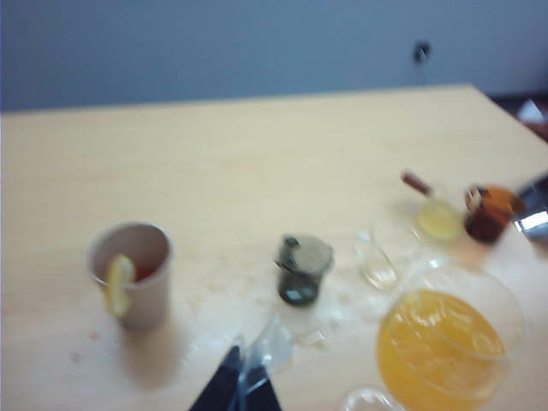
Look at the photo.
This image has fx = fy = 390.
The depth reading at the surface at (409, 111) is 0.809 m.
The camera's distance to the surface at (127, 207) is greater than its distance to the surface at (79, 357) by 0.149 m.
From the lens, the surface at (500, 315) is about 0.464 m away.
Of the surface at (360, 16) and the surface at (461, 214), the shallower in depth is the surface at (461, 214).
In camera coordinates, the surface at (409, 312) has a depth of 0.253 m.
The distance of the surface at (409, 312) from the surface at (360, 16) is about 1.878 m.
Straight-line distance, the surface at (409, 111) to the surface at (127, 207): 0.588 m.
